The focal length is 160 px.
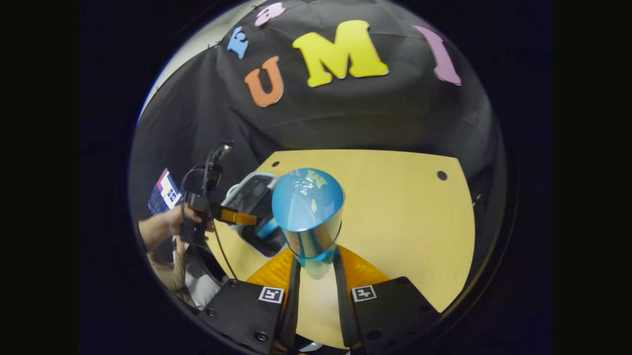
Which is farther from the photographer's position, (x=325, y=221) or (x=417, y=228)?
(x=417, y=228)

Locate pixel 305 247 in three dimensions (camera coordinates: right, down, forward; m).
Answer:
(-0.004, 0.030, 0.074)

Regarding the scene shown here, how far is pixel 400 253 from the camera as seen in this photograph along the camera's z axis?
0.340 m

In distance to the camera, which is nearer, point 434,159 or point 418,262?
point 418,262

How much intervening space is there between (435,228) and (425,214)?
0.195 feet

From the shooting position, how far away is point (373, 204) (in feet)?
1.567

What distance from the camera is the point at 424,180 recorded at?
46.3 centimetres

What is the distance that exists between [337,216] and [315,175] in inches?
0.89

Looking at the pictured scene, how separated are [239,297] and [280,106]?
0.846 meters

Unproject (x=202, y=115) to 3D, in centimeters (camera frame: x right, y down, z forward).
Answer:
(-64.9, -51.2, 67.7)

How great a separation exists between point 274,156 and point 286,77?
48.0cm

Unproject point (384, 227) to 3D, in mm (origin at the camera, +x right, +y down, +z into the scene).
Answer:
(199, 108, 413)

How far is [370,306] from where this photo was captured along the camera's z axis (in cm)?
5.6

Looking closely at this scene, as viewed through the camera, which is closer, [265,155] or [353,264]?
[353,264]

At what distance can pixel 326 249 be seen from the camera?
82 mm

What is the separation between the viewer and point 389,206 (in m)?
0.454

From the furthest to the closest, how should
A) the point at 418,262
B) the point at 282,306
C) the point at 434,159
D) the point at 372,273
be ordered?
the point at 434,159
the point at 418,262
the point at 372,273
the point at 282,306

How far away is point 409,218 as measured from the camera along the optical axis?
15.69 inches

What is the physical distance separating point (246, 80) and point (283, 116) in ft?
1.029

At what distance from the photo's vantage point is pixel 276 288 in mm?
73

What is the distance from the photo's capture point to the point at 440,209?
0.367 metres

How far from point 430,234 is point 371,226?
0.175 meters

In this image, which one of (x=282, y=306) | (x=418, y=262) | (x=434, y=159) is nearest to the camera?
(x=282, y=306)
